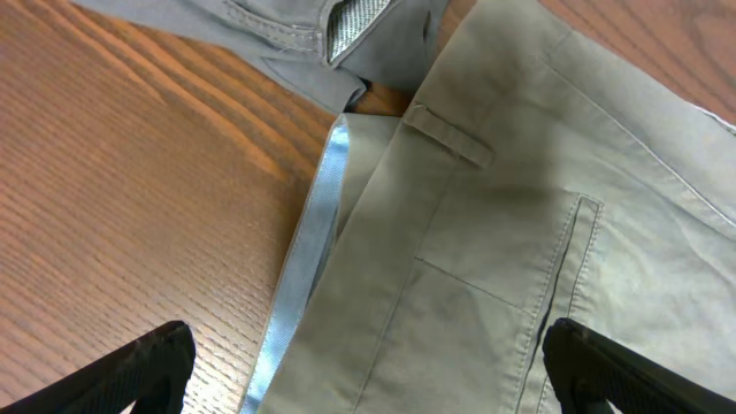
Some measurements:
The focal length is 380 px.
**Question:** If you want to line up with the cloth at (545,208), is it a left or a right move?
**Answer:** right

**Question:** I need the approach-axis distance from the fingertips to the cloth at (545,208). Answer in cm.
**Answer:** 11.4 cm

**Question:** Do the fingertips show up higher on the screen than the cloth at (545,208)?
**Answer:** no

